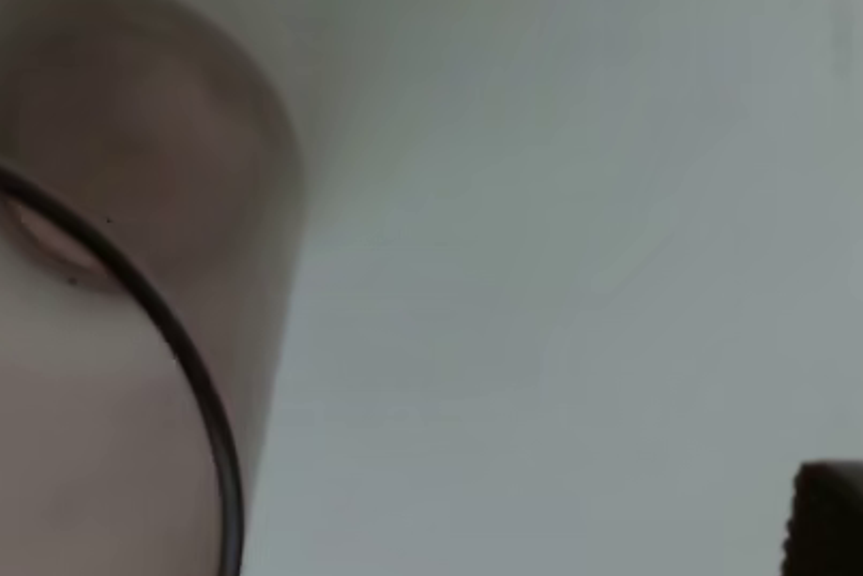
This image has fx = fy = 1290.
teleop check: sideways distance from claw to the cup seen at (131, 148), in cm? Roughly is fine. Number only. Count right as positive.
-3
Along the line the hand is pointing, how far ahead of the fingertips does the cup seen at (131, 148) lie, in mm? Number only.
56
